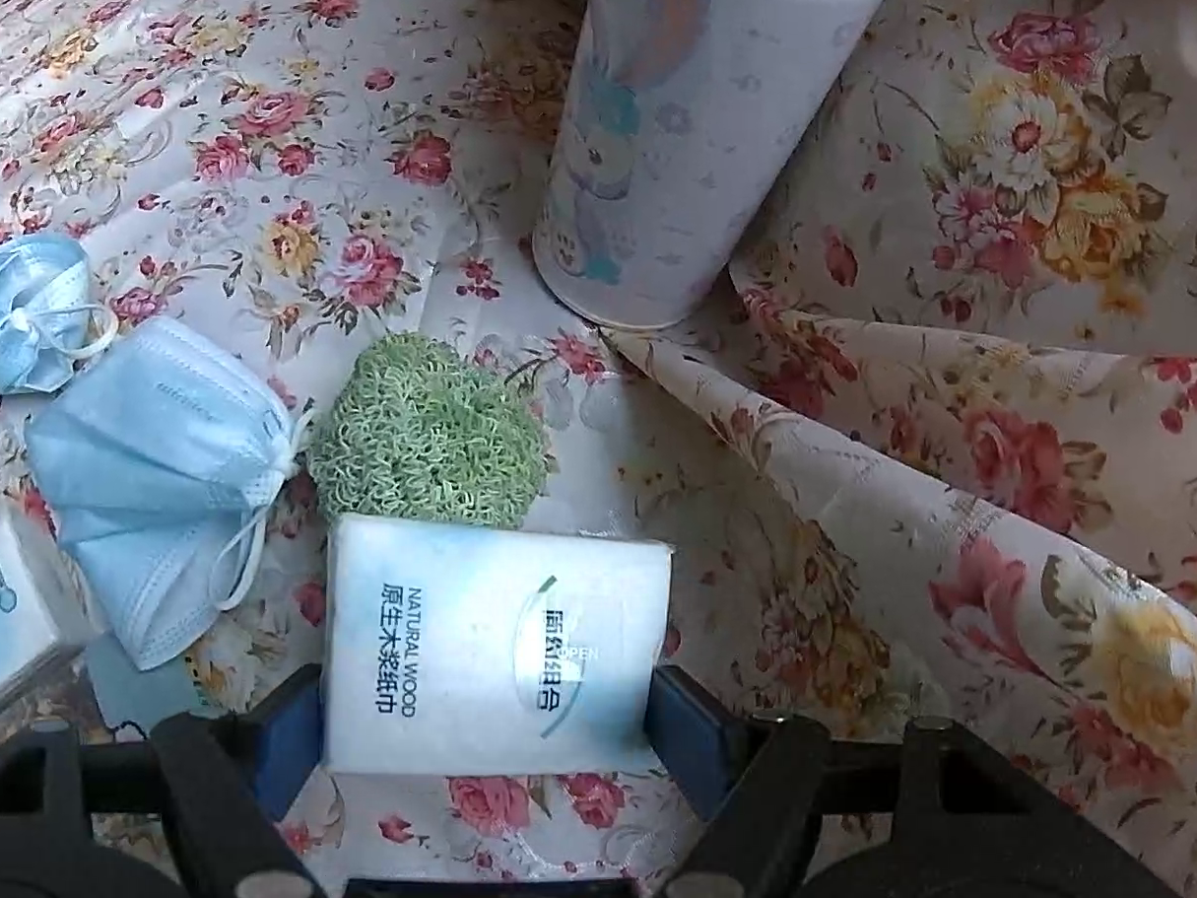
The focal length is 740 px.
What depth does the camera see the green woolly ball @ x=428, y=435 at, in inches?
I'd say 6.9 in.
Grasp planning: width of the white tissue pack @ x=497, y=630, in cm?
Best guess: 6.1 cm.
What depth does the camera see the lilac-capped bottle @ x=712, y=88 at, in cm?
Roughly 13.7 cm from the viewpoint.
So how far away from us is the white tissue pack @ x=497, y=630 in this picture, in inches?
5.1 in.
